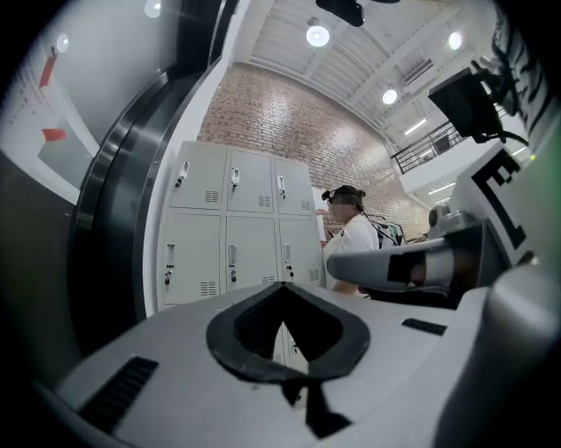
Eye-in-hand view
What distance is point column 201, row 192 from the camera at? Use feet.
around 2.0 feet

What distance is point column 315, row 101 from the camera at? Use feet.
around 8.8 feet

What distance is point column 261, row 104 from the camera at? Use feet.
around 5.5 feet

What distance is point column 179, row 269 from the camera at? Use feet.
around 1.6 feet

